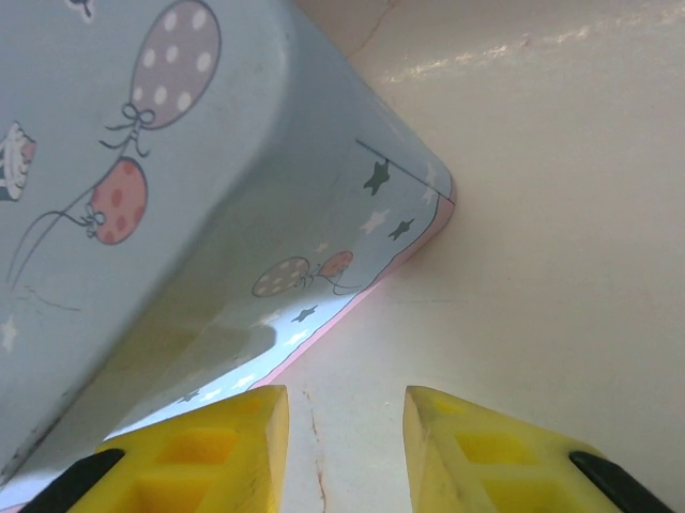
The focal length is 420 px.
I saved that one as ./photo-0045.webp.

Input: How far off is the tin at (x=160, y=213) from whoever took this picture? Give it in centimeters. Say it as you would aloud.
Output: Five centimetres
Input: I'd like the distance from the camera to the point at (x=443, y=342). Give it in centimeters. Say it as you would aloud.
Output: Eleven centimetres
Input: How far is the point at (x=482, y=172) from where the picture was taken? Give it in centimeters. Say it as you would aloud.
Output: Eleven centimetres
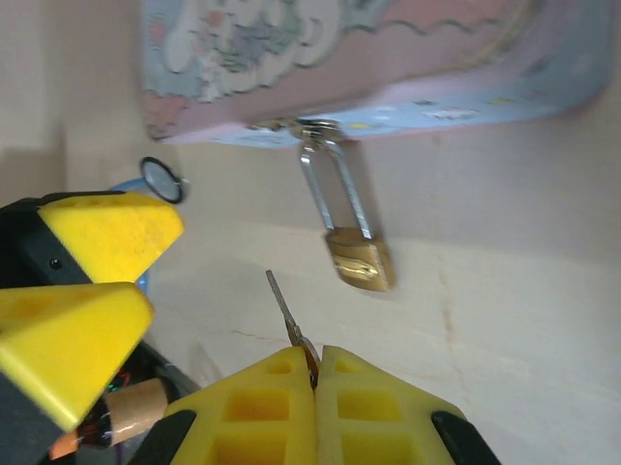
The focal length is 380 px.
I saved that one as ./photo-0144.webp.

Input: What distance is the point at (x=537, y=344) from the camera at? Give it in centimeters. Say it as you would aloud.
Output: Thirteen centimetres
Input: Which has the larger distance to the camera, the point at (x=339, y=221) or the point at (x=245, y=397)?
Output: The point at (x=339, y=221)
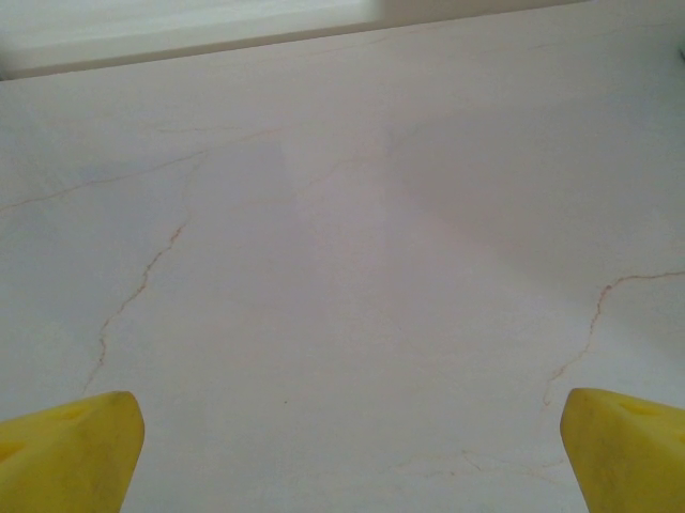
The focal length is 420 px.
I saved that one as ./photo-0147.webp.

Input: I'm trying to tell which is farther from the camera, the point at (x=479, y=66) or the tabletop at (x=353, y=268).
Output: The point at (x=479, y=66)
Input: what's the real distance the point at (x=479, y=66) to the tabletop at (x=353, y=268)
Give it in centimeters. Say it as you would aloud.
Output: Twenty-one centimetres
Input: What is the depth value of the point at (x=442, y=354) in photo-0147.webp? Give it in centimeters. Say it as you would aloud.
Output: Seventeen centimetres
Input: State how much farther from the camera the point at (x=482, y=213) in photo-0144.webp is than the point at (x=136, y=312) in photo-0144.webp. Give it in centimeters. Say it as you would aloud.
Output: Three centimetres
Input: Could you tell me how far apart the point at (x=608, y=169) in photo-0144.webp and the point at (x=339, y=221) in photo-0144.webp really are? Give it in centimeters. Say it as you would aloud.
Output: Eleven centimetres
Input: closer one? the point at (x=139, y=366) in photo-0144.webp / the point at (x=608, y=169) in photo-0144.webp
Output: The point at (x=608, y=169) in photo-0144.webp
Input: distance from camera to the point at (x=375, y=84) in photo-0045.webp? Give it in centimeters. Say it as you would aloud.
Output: Twelve centimetres
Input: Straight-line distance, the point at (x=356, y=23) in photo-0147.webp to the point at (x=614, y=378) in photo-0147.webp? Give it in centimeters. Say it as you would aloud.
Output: Thirty-seven centimetres
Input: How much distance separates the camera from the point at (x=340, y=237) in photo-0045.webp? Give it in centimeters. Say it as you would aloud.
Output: Eight centimetres
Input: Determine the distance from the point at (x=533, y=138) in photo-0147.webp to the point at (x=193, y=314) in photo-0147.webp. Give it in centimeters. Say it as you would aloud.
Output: Twenty-two centimetres
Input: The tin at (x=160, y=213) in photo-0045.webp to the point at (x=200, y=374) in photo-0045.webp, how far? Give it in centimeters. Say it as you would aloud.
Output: Five centimetres
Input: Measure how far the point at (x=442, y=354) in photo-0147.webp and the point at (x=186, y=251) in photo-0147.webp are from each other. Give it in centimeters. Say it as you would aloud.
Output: Fourteen centimetres
